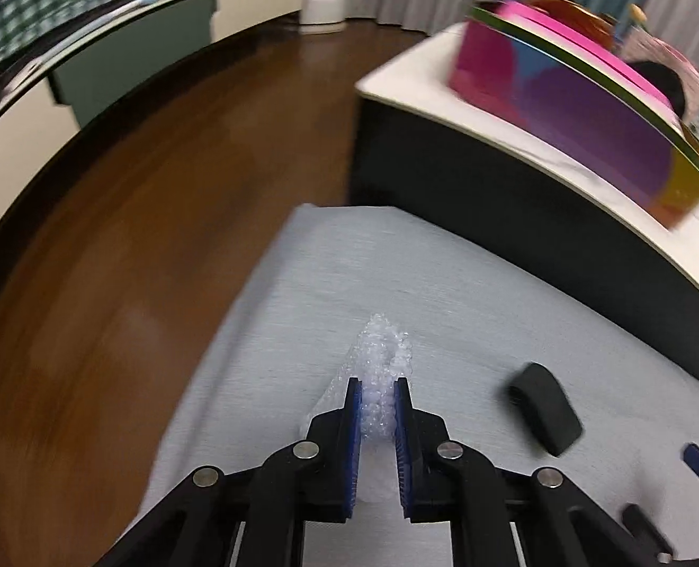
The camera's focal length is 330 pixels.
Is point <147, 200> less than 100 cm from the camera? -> yes
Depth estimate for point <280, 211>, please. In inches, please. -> 28.2 in
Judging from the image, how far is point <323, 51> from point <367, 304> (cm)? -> 149.7 cm
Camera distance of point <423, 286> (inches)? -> 9.1 in
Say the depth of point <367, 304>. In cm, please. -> 22.2 cm
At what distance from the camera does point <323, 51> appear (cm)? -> 123.2 cm
